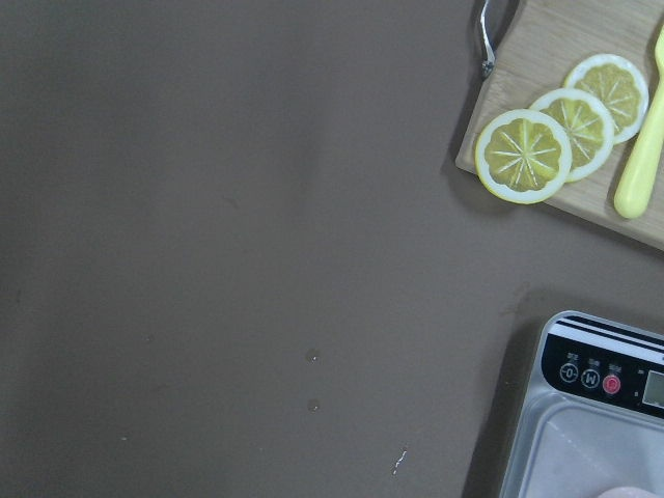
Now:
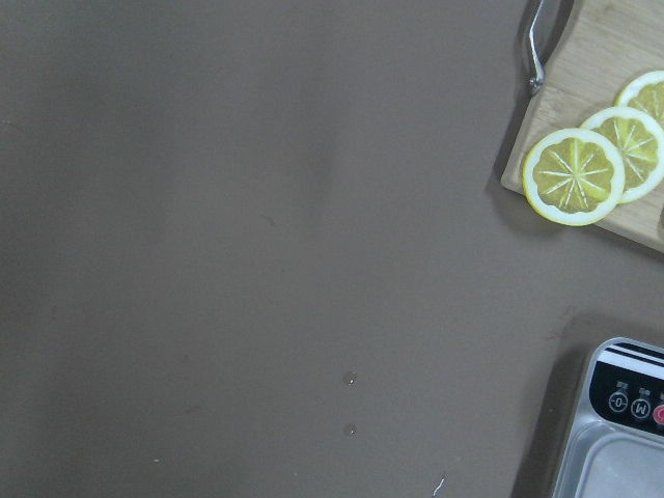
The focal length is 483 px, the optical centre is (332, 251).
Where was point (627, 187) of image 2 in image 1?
[574, 166]
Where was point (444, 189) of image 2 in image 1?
[401, 170]
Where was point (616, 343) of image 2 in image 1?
[567, 316]
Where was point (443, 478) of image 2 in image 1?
[405, 450]
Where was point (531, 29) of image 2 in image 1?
[483, 14]
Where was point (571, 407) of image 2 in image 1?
[524, 379]
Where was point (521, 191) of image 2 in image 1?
[474, 171]
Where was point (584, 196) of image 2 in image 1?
[534, 175]
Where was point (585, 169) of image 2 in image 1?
[534, 149]
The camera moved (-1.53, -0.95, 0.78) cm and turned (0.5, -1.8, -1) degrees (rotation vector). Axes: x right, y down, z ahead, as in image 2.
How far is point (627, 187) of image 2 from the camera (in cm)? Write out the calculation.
In image 1: (574, 166)
Lens distortion: small
Corrected for the turn = (574, 166) rotated by (-0.5, 1.8, 1) degrees = (594, 173)
Parallax in x = 594 − 627 = -33 px
Pixels from centre = 594 − 332 = 262 px
Depth = (focal length × move right − pixels from centre × move ahead) ÷ parallax = (483 × (-1.53) − 262 × 0.78) ÷ (-33) = (-738.99 − 204.36) ÷ (-33) = -943.35 ÷ (-33) = 28.6 cm
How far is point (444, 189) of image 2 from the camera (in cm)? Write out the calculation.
In image 1: (401, 170)
Lens distortion: small
Corrected for the turn = (401, 170) rotated by (-0.5, 1.8, 1) degrees = (418, 175)
Parallax in x = 418 − 444 = -26 px
Pixels from centre = 418 − 332 = 86 px
Depth = (focal length × move right − pixels from centre × move ahead) ÷ parallax = (483 × (-1.53) − 86 × 0.78) ÷ (-26) = (-738.99 − 67.08) ÷ (-26) = -806.07 ÷ (-26) = 31.0 cm
